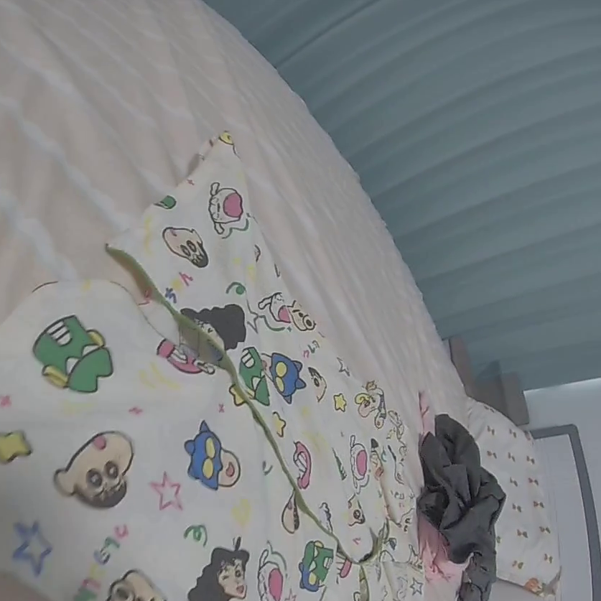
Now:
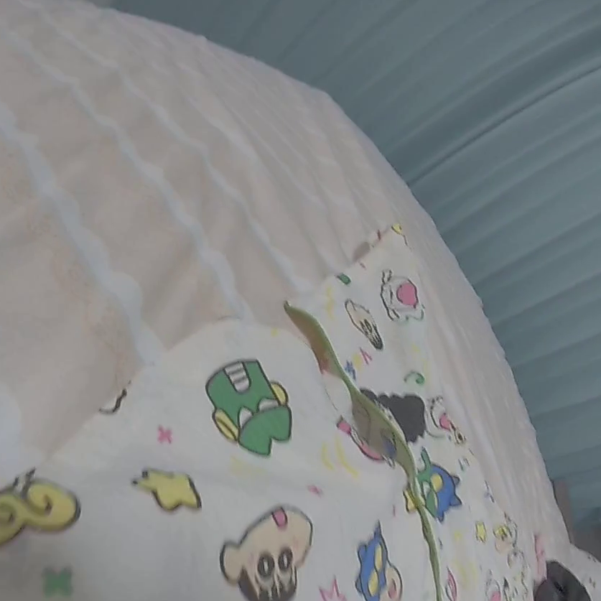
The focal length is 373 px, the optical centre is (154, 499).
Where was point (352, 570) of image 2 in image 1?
[182, 463]
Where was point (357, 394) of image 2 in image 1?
[178, 315]
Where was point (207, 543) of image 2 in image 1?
[42, 475]
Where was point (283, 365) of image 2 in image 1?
[98, 312]
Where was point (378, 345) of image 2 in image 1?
[202, 262]
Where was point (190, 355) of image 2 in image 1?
[15, 329]
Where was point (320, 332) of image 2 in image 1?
[138, 268]
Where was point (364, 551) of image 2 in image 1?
[192, 446]
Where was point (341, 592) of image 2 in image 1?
[174, 481]
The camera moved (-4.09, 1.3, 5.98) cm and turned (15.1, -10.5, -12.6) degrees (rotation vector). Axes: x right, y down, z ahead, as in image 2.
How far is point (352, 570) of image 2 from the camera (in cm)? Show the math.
In image 1: (182, 463)
Lens distortion: too large to triangulate
Estimated depth ≈ 17.0 cm
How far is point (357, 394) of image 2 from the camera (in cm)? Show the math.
In image 1: (178, 315)
Lens distortion: too large to triangulate
Estimated depth ≈ 21.0 cm
